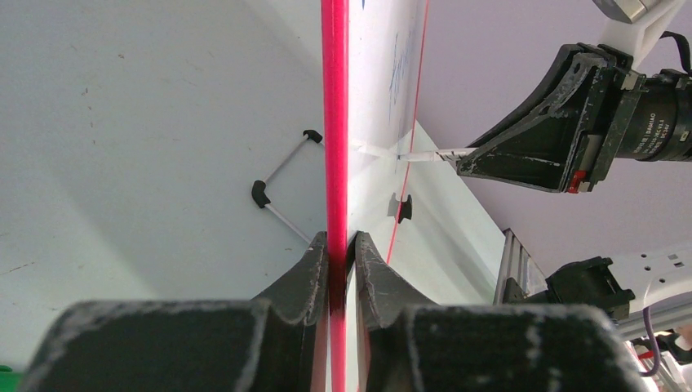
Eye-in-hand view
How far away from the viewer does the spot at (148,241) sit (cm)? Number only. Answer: 22.4
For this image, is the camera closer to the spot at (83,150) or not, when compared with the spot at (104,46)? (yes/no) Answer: yes
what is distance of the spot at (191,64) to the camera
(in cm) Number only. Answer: 35.1
